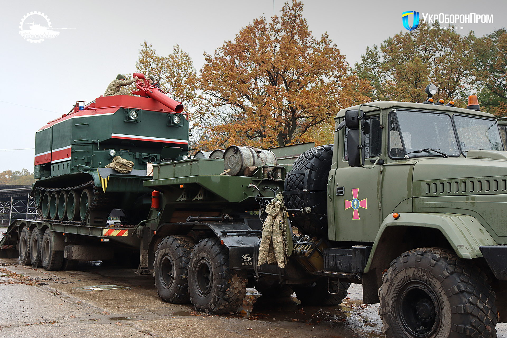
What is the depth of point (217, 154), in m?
8.48
